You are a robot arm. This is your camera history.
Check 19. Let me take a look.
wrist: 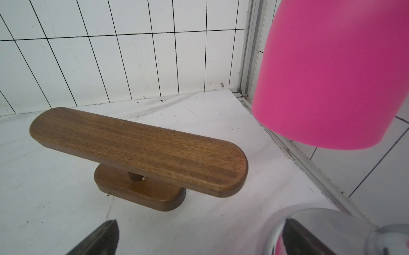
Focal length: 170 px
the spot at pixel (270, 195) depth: 226 mm
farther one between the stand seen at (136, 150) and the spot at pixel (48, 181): the spot at pixel (48, 181)
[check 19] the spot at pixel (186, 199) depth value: 216 mm
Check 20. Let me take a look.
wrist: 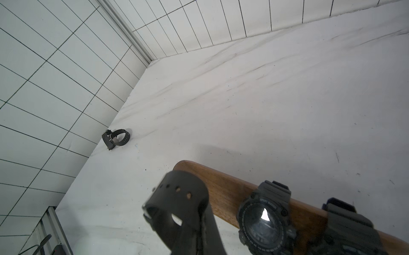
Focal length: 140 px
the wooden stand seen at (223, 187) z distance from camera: 184 mm
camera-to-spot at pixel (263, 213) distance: 143 mm
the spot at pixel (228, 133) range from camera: 318 mm
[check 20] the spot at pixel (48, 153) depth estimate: 497 mm
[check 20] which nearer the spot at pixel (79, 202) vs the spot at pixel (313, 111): the spot at pixel (313, 111)
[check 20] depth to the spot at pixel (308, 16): 384 mm
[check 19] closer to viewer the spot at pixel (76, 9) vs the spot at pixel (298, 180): the spot at pixel (298, 180)
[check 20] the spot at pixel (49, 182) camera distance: 505 mm
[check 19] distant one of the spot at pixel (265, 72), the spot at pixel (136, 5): the spot at pixel (136, 5)
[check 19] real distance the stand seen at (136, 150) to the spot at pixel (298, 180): 225 mm
